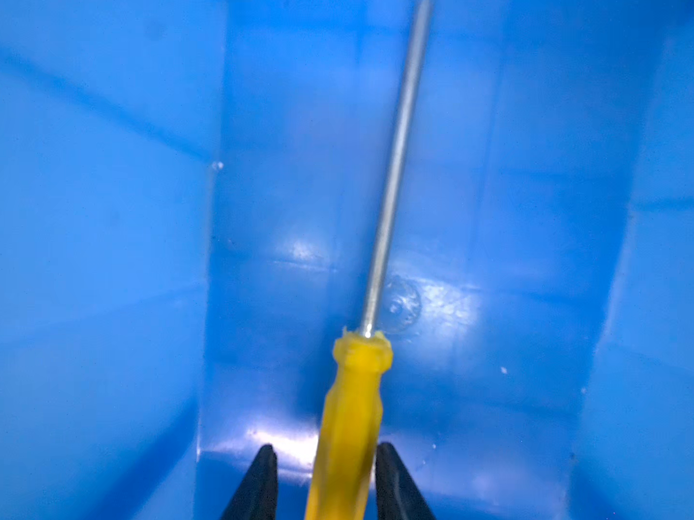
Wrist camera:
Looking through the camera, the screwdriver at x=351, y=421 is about 3in away.
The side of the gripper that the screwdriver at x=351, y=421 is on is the right.
